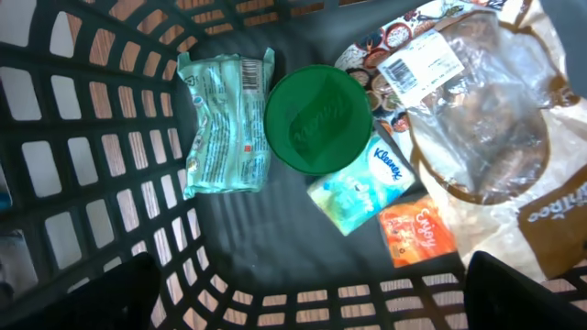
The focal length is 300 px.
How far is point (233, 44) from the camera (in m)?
0.249
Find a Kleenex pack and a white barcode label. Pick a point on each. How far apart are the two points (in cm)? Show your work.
Kleenex pack: pixel (353, 192), depth: about 23.8 cm
White barcode label: pixel (416, 70), depth: about 22.0 cm
Gap in the image plane: about 10.3 cm
Depth gap = 23.8 - 22.0 = 1.8 cm
Straight-line distance = sqrt(gap in the image plane^2 + depth gap^2) = sqrt(10.3^2 + 1.8^2) = 10.5 cm
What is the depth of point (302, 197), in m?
0.273
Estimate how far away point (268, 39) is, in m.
0.247
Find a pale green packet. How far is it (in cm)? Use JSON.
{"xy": [227, 79], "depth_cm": 23.5}
